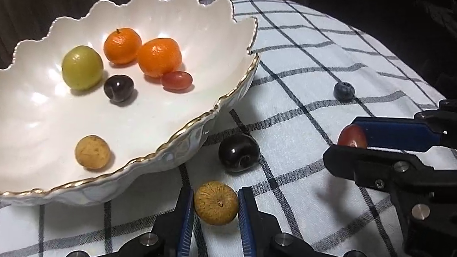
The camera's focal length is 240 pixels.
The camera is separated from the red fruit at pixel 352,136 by 12.5 cm.
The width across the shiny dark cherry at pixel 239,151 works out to 2.9 cm.
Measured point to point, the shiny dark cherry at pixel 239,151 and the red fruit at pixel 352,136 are 7.4 cm apart.
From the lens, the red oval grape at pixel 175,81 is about 21.4 cm away.
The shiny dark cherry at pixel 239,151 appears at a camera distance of 16.0 cm.
